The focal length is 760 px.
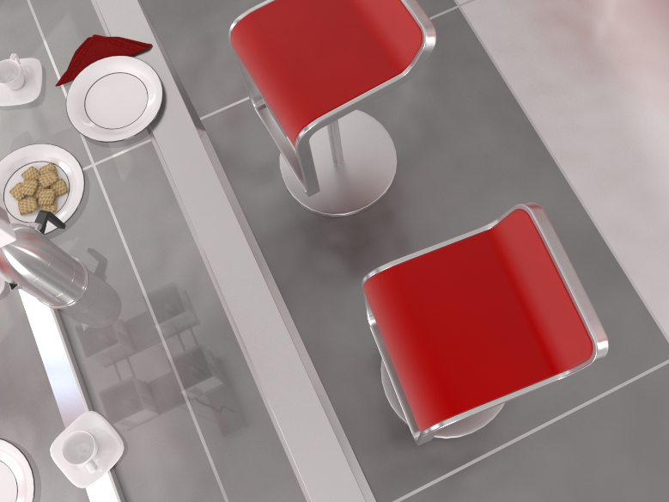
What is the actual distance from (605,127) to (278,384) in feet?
5.78

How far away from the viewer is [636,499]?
2305mm

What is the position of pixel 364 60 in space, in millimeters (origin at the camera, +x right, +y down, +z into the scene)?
(79, -502, 1995)

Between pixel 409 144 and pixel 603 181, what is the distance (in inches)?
27.3

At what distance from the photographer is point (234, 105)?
2821mm

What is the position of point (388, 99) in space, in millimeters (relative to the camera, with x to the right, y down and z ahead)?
(199, -558, 2786)

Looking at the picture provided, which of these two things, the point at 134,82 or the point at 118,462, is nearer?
the point at 118,462

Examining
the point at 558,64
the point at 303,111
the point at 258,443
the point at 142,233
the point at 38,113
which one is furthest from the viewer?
the point at 558,64

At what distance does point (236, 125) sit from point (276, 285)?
64 cm

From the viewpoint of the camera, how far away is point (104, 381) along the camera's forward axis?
152 cm

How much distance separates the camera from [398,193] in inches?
105

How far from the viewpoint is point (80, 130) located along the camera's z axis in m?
1.68

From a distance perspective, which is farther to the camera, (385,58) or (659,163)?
(659,163)

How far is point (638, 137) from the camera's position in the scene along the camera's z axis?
8.75ft

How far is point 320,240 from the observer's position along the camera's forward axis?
2.63 metres

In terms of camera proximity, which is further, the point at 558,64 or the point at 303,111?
the point at 558,64

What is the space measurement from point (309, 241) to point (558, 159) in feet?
3.05

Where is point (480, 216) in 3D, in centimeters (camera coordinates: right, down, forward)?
(51, -12, 262)

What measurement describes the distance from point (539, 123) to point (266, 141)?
39.0 inches

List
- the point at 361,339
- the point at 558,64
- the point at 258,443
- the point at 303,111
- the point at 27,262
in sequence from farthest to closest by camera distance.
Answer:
the point at 558,64 → the point at 361,339 → the point at 303,111 → the point at 258,443 → the point at 27,262

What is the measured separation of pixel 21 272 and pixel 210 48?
1740 mm

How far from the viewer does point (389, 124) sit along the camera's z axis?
2.75 metres

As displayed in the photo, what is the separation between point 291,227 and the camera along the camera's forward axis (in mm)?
2657
